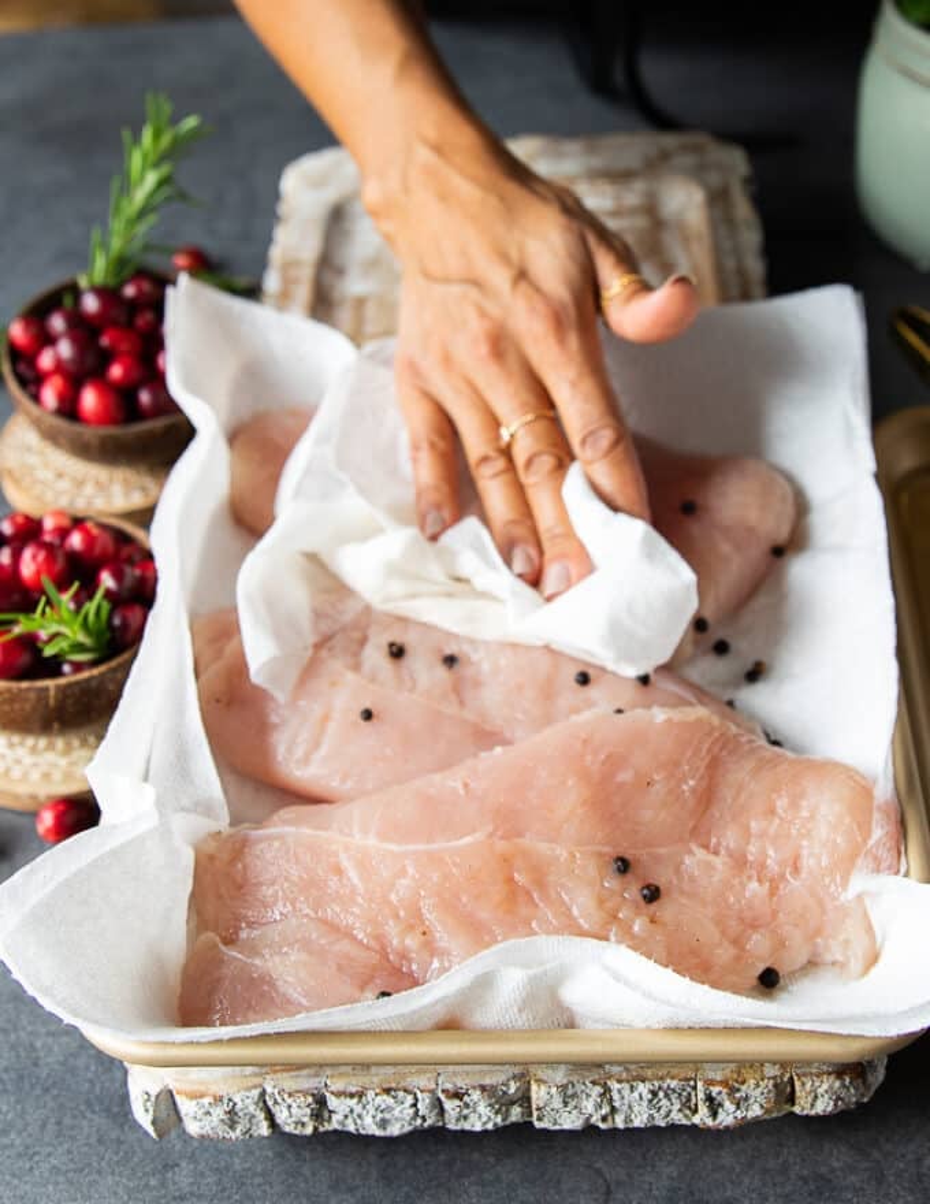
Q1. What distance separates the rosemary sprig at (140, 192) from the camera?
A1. About 0.896m

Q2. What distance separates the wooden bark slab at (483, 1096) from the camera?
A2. About 0.638m

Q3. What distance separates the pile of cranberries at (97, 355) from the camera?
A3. About 0.840m

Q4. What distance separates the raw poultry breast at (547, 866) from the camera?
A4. About 0.667m

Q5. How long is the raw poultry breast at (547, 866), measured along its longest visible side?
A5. About 0.209m

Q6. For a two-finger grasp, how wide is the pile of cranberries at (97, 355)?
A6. About 0.057m

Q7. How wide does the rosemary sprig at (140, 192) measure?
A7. About 0.033m

